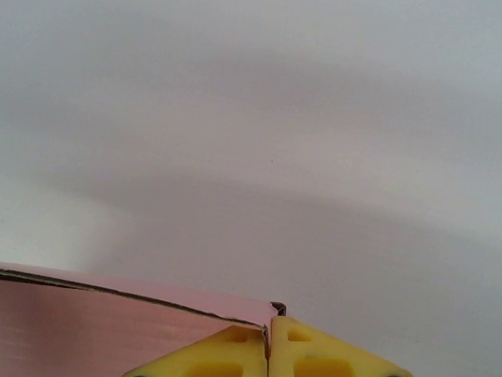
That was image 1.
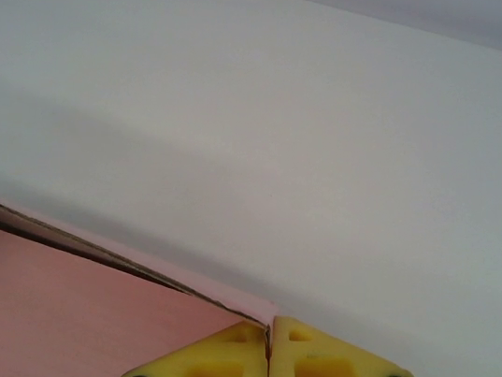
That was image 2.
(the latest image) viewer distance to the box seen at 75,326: 19.6 cm
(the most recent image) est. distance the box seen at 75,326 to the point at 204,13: 41.2 cm
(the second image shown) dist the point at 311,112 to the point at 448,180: 13.4 cm
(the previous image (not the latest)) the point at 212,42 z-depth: 30.6 cm
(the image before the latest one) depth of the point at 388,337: 18.4 cm
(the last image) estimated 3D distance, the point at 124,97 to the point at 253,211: 17.9 cm
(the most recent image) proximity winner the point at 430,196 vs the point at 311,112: the point at 430,196
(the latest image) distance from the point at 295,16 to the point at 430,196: 32.6 cm
